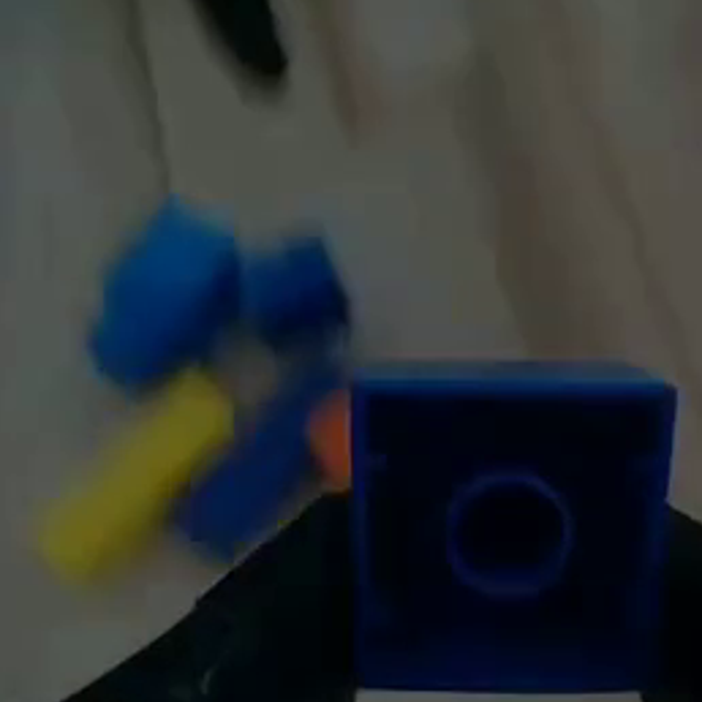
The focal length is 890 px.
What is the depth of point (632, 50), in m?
0.348
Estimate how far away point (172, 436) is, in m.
0.290
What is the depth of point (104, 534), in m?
0.280
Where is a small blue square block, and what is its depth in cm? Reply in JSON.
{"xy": [170, 308], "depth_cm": 29.1}
